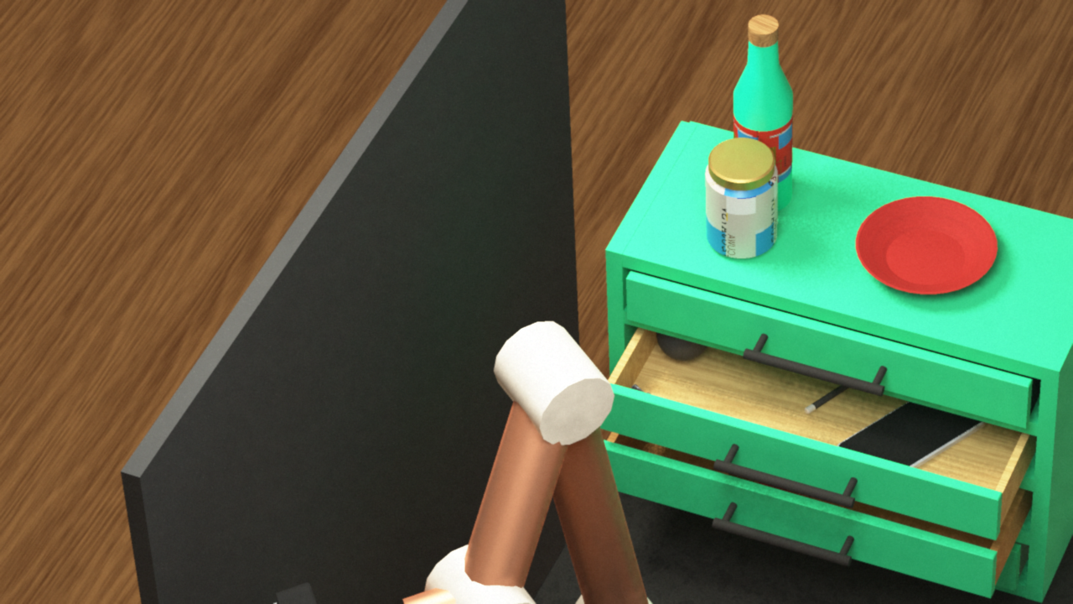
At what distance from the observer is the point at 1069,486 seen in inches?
169.18

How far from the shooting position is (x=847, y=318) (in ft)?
13.622

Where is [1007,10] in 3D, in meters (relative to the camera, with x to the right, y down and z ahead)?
(0.732, -0.453, 6.441)

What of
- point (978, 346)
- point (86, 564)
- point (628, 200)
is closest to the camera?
point (978, 346)

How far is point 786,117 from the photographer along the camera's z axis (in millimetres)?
4177

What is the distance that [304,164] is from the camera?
6248 millimetres

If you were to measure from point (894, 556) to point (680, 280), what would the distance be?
355 millimetres

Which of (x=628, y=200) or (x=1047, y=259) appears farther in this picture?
(x=628, y=200)

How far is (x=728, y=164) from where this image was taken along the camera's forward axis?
13.618 ft

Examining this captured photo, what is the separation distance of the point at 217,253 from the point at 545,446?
7.685 ft

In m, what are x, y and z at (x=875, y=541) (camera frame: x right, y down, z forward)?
(0.345, 0.243, 4.208)

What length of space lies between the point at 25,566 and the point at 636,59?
1.330m

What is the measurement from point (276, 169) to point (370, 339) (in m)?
2.002

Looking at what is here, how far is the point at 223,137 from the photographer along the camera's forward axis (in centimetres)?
629.6

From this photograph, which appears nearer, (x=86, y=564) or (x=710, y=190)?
(x=710, y=190)

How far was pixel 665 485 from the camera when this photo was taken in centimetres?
428.1

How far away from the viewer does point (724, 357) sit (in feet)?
14.226
